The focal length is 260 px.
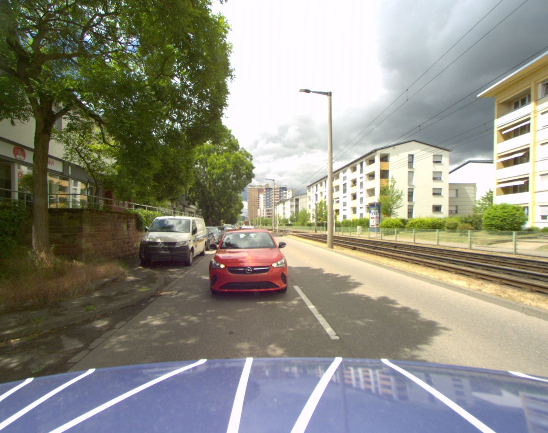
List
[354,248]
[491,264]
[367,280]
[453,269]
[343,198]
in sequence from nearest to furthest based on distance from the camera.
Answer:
[367,280], [453,269], [491,264], [354,248], [343,198]

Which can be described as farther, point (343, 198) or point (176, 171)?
point (343, 198)

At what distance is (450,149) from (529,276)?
44.9m

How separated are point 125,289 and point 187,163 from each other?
12.8ft

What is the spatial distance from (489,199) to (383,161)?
47.7 feet

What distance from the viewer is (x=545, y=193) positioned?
24.4 m

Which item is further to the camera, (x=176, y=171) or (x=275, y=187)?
(x=275, y=187)

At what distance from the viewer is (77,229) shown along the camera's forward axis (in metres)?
7.16

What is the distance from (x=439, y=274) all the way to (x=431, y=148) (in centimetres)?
4414

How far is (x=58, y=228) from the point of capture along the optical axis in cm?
707

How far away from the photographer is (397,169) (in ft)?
147

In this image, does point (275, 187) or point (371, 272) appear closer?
point (371, 272)

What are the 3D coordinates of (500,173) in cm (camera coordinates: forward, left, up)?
(2881, -2235, 422)

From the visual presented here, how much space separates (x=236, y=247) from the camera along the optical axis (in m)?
8.12

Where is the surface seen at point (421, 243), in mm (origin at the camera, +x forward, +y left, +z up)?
(20251, -10551, -2040)

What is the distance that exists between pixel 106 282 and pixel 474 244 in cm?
2173

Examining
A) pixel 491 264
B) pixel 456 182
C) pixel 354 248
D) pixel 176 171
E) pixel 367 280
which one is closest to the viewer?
pixel 176 171

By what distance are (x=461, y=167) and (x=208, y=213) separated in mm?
46178

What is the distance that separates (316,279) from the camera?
7536 mm

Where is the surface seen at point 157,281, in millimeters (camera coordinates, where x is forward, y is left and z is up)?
(6926, 3247, -1793)

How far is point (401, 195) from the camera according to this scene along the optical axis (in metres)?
38.1

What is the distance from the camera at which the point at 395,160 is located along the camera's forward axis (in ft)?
147

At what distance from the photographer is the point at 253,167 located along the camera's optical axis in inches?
1268
